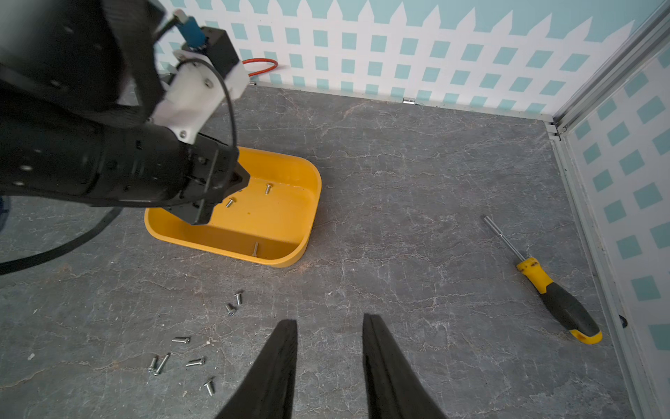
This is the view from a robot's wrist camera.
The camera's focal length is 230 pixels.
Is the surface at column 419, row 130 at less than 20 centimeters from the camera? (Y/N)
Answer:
N
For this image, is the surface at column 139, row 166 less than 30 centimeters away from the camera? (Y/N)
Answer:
Y
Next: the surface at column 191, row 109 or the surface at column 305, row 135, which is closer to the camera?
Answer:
the surface at column 191, row 109
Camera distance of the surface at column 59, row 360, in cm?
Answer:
31.3 centimeters
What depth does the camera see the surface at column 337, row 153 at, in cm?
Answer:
46.9 centimeters
